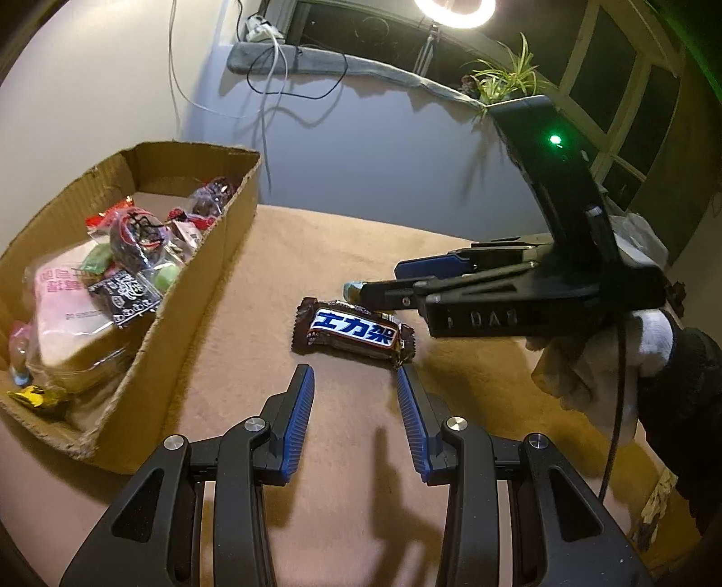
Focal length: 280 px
Distance of the brown chocolate bar at (x=354, y=334) from the lens?
Answer:
6.5 in
I'm checking: the cardboard box at (x=194, y=316) further than 13 in from the camera?
Answer:
No
In terms of depth, which comes first from the camera: pixel (x=159, y=129) or pixel (x=141, y=402)?
Answer:
Pixel (x=141, y=402)
Where along the depth axis is pixel (x=175, y=187), counting from the camera?
Answer:
9.0 in
